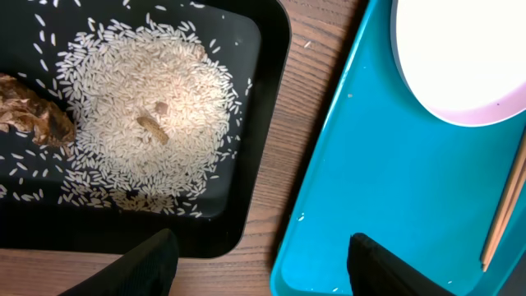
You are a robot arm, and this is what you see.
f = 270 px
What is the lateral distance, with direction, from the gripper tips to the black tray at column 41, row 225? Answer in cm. left 16.2 centimetres
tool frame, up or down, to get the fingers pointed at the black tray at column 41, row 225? down
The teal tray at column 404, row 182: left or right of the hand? right
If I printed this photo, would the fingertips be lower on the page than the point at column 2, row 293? no
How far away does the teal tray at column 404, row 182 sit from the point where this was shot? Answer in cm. 26.7 centimetres
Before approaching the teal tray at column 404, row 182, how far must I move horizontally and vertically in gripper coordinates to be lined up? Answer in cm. right 14.3 centimetres; down 7.6 centimetres
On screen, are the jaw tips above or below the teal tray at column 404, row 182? below
